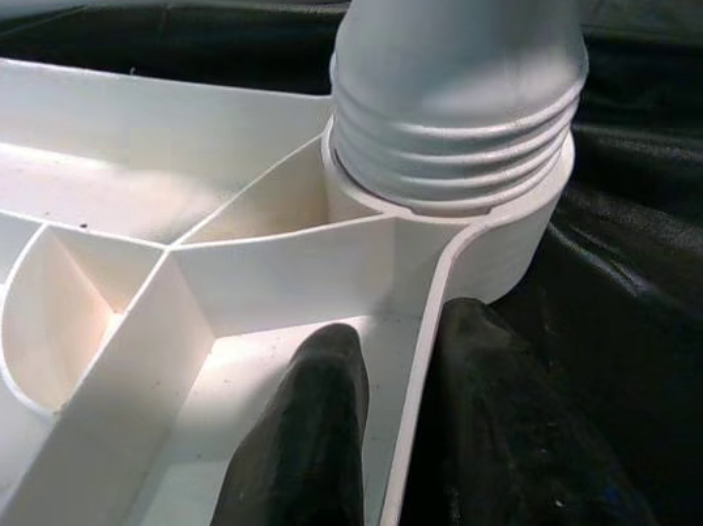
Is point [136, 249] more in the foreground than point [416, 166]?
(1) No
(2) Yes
1
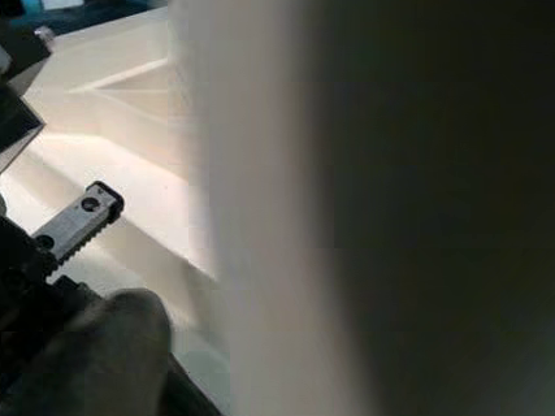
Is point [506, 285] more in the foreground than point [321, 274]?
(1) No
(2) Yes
1
